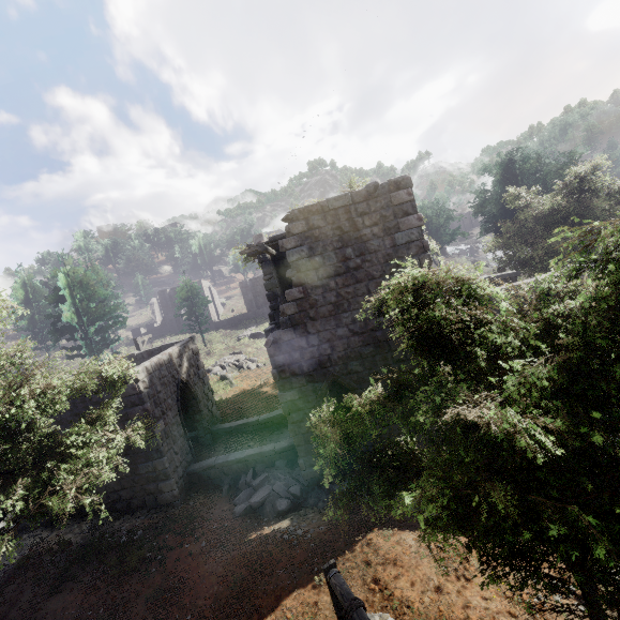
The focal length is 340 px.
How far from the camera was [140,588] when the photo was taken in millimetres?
9116

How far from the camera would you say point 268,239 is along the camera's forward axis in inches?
654

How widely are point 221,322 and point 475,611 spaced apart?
4239cm

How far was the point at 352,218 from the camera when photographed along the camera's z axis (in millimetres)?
11049

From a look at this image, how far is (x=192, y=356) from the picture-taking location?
55.4 feet

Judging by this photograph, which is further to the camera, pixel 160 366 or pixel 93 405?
pixel 160 366

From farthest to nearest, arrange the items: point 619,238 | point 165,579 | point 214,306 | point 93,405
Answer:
point 214,306 > point 93,405 > point 165,579 > point 619,238

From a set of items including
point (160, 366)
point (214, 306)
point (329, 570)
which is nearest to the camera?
point (329, 570)

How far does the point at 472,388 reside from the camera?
13.7 ft

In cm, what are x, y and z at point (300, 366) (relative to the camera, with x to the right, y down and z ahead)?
(-35, 193, 1173)

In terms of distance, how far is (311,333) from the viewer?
1157cm

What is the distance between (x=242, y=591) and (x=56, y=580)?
572 centimetres

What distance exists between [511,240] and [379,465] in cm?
1928

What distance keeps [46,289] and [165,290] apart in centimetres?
1280

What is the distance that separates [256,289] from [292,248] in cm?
3605

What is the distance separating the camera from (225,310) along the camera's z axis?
189ft

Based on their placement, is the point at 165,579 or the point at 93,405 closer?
the point at 165,579

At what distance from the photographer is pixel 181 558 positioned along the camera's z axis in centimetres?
989

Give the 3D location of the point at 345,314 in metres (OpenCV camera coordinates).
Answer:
(1.16, 0.13, 11.46)

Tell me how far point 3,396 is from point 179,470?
7.60 metres

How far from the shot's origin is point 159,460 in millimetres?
12247

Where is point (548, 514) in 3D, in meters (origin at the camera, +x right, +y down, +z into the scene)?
(2.10, 1.80, 3.13)

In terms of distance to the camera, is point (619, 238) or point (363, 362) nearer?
point (619, 238)
